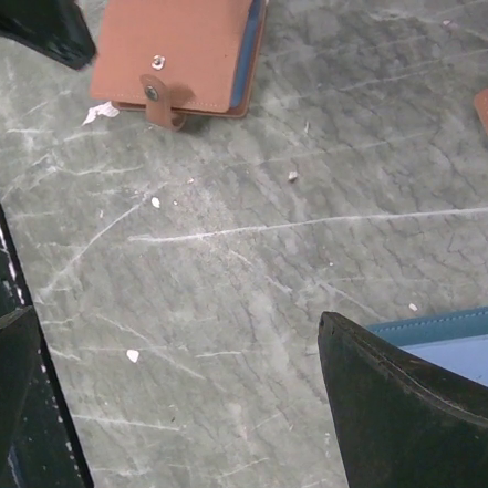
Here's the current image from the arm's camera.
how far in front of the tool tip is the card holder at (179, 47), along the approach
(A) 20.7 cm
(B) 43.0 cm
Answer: A
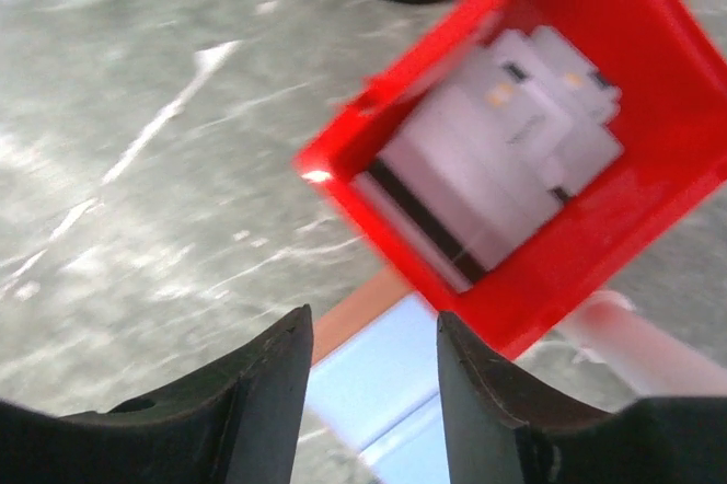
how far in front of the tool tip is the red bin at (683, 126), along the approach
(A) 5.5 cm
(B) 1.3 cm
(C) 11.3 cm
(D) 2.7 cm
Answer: C
